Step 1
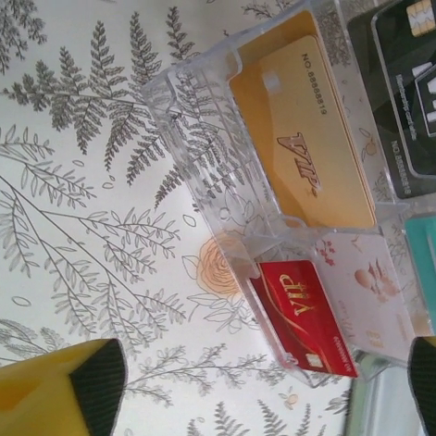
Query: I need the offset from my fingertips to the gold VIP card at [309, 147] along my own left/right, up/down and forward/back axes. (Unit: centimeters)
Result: It's 2.1 centimetres right, 2.9 centimetres up and 10.0 centimetres forward.
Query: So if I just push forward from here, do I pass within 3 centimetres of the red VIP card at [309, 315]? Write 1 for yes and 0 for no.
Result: 0
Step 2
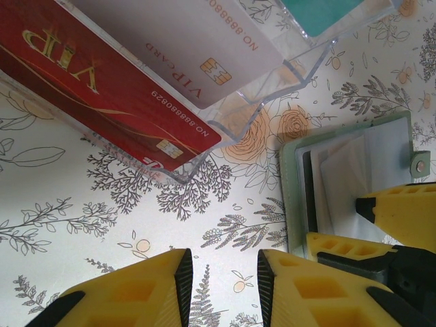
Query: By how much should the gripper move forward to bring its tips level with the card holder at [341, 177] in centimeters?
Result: Approximately 10.8 centimetres.
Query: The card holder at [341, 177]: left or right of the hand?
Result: The answer is right.
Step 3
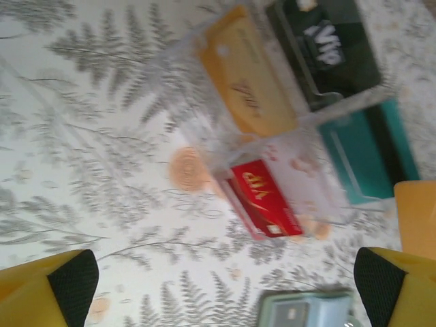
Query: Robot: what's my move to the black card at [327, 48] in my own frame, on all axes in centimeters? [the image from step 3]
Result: The move is 7.4 centimetres right, 6.4 centimetres up and 13.5 centimetres forward.
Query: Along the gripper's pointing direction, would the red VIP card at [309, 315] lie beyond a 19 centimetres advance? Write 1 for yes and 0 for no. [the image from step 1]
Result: 0
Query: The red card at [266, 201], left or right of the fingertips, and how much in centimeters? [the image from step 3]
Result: Approximately 3.9 centimetres right.
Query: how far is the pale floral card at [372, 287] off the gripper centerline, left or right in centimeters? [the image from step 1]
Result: About 5.8 centimetres right, I think.
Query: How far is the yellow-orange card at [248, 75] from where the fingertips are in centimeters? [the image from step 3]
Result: The yellow-orange card at [248, 75] is 14.2 centimetres away.
